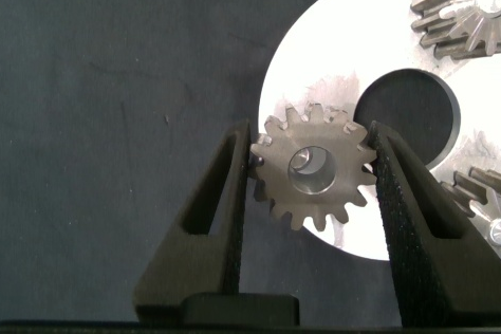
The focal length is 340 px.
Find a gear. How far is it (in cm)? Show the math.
Location: (297, 186)
Edges: (313, 104), (313, 222)
Size in pixels = 222 - 104 = 118 px
Physical size ≈ 3.9 cm
Distance = focal length · physical size / size in pixels = 340 · 3.9 / 118 = 11.2 cm
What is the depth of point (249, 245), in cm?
17.9
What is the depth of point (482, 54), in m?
0.129
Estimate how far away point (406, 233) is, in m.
0.087
